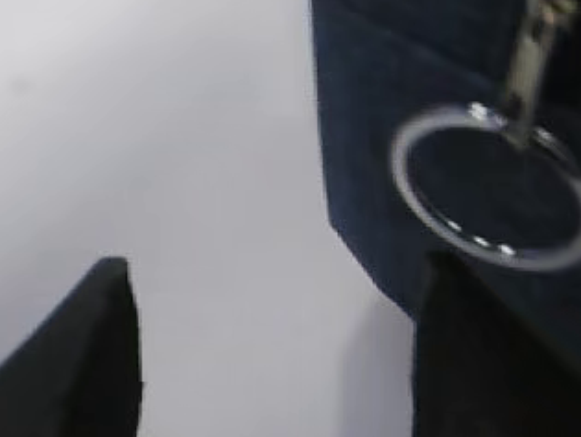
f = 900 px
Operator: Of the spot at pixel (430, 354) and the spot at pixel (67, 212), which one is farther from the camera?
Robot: the spot at pixel (67, 212)
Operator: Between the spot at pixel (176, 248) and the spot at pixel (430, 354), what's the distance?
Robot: approximately 142 millimetres
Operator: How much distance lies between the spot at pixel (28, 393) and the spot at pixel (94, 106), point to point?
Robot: approximately 220 millimetres
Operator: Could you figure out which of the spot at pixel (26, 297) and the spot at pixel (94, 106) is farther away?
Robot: the spot at pixel (94, 106)
